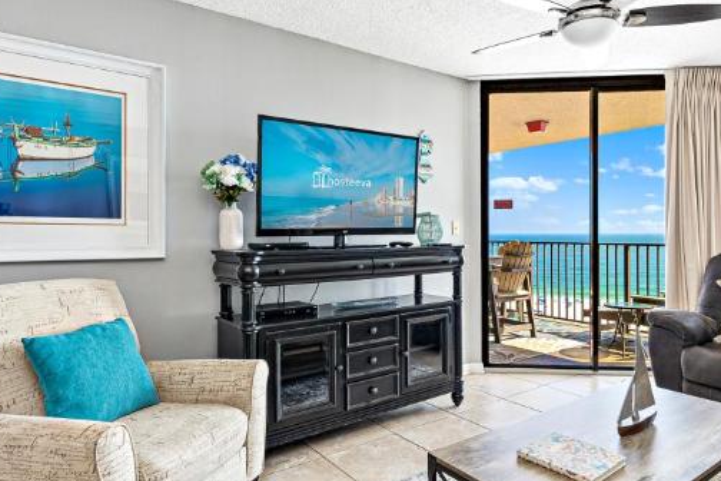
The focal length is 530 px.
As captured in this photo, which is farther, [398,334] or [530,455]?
[398,334]

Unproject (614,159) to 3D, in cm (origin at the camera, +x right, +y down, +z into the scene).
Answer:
(268, -84, 516)

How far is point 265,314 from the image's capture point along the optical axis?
117 inches

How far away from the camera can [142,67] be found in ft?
9.96

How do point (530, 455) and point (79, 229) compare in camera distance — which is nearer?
point (530, 455)

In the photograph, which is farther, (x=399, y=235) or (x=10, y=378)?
(x=399, y=235)

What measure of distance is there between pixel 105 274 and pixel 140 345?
0.40 m

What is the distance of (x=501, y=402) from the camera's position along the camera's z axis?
3.49m

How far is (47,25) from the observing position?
2854 millimetres

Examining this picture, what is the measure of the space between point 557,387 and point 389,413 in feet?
4.33

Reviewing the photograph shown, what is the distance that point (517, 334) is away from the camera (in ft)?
17.7

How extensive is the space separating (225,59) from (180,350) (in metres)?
1.64

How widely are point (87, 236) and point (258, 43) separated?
1.43 meters

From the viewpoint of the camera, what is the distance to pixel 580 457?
151cm

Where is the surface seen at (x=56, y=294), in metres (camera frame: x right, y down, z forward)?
(-1.23, 0.23, 2.54)

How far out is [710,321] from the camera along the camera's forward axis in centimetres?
288

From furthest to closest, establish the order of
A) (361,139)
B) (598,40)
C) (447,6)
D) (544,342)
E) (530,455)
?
(544,342), (361,139), (447,6), (598,40), (530,455)

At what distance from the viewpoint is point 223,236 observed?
310 cm

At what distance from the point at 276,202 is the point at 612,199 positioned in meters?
3.32

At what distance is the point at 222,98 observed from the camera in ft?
10.7

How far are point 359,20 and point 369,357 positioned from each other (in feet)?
6.44

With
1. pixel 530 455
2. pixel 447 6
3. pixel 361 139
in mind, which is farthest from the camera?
pixel 361 139

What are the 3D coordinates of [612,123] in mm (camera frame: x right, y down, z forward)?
(2759, -1260, 5349)
